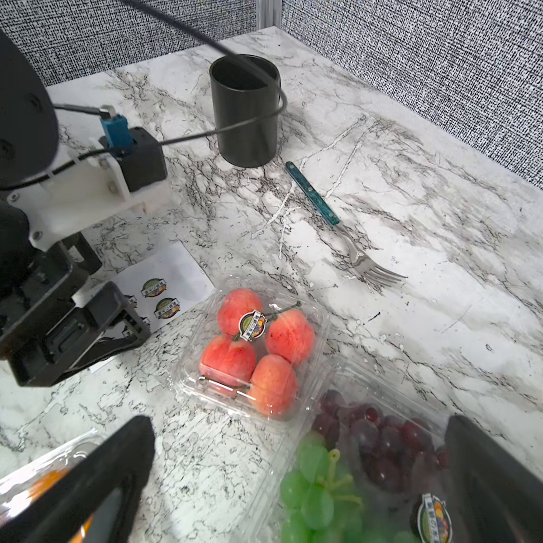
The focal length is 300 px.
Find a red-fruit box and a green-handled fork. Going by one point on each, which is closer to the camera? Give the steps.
Red-fruit box: at (250, 364), depth ~ 23.3 cm
Green-handled fork: at (380, 276), depth ~ 33.7 cm
Compare the depths: 23.3 < 33.7
Closer to the camera: red-fruit box
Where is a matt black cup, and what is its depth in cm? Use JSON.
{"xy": [244, 97], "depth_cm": 33.9}
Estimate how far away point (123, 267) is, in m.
0.313
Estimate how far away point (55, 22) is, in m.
0.492
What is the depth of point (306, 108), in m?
0.515
